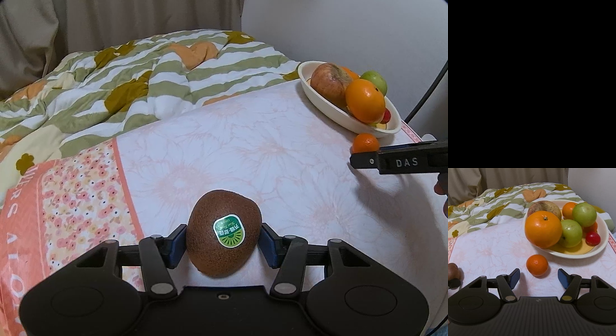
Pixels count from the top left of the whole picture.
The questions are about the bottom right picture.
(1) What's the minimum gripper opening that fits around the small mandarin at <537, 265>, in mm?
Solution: 35mm
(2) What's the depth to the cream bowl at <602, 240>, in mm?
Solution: 169mm
